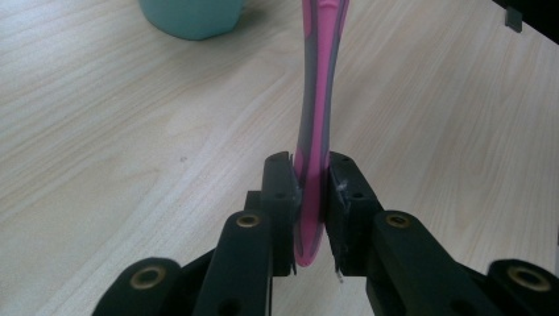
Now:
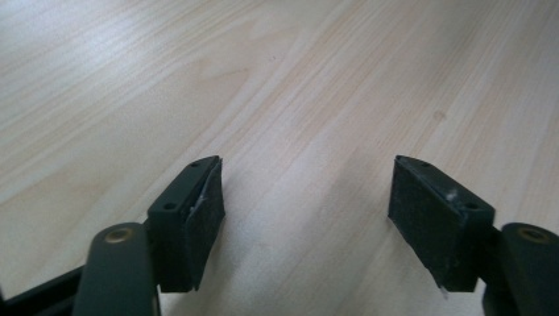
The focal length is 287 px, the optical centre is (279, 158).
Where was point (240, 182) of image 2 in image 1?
hidden
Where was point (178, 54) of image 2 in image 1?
[90, 149]
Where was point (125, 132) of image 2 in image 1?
[25, 240]
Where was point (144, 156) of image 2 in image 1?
[43, 267]
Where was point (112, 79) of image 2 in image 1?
[14, 177]
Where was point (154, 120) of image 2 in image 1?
[58, 226]
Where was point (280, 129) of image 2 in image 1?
[181, 236]
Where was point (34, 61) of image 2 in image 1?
out of view
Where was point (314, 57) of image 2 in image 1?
[223, 158]
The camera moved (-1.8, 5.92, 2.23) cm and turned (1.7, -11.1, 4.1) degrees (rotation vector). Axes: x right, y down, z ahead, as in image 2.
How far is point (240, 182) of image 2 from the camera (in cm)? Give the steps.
Match in image 1: hidden, so can't triangulate
Estimated depth ≈ 11.5 cm
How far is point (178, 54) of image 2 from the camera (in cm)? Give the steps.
Match in image 1: (90, 149)
Lens distortion: small
Corrected for the turn = (90, 149) rotated by (-1.7, 11.1, -4.1) degrees = (162, 168)
Disparity in y = 168 − 54 = 114 px
Pixels from centre = 168 − 158 = 10 px
Depth = (focal length × move down − pixels from centre × move ahead) ÷ disparity = (287 × 5.92 − 10 × 2.23) ÷ 114 = (1699.04 − 22.3) ÷ 114 = 1676.74 ÷ 114 = 14.7 cm
